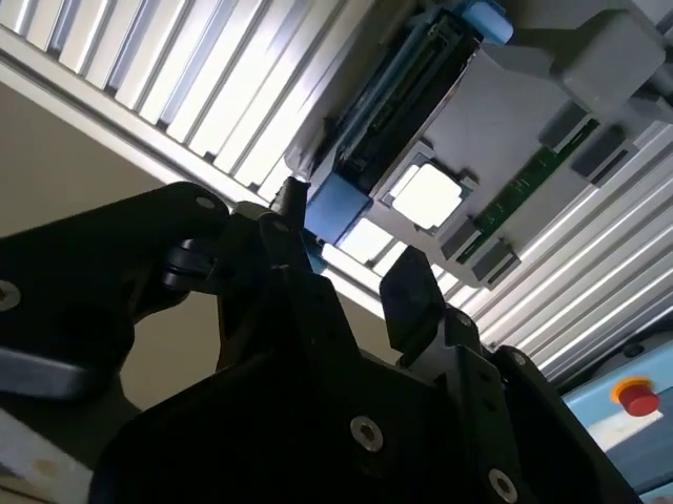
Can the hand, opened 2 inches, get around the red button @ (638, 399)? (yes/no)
Yes
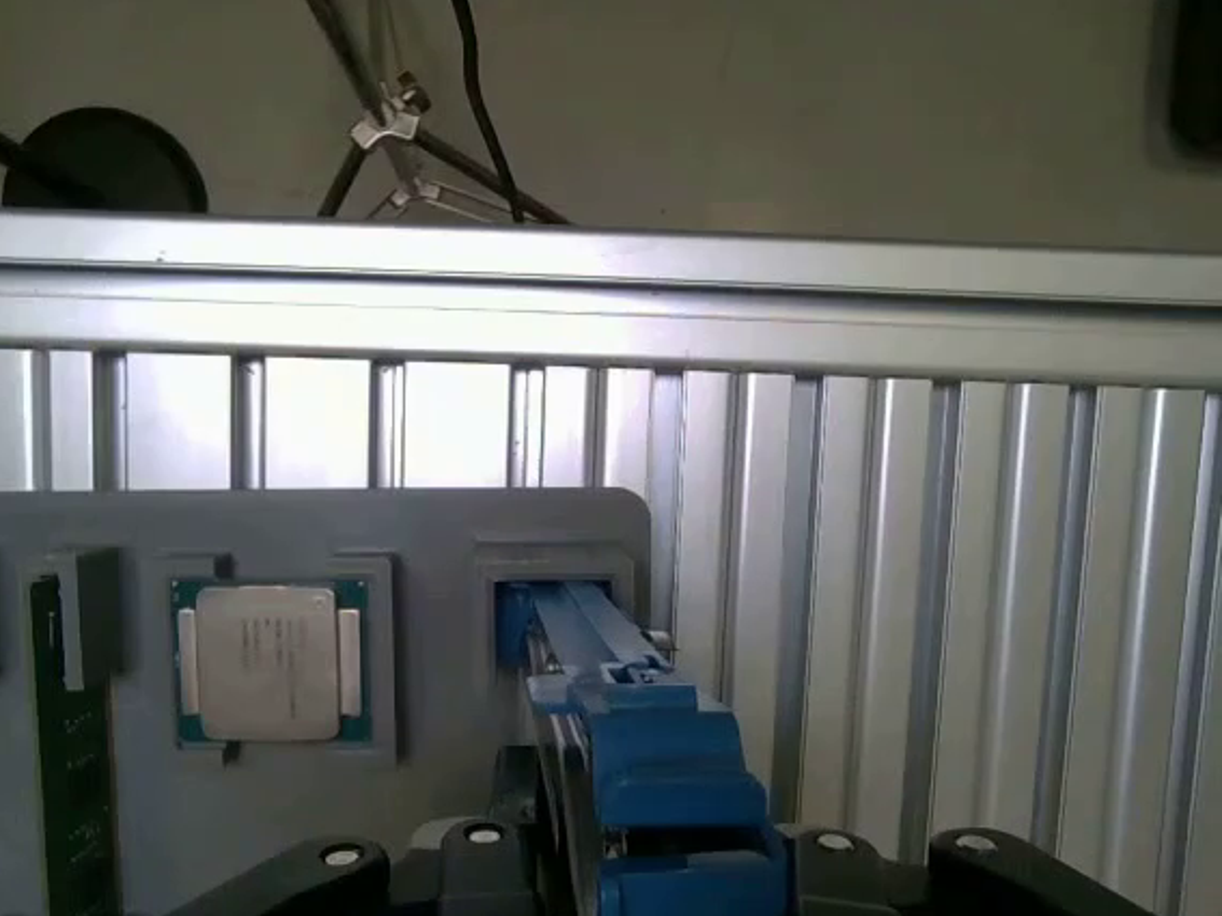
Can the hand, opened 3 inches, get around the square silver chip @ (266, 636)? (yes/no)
Yes
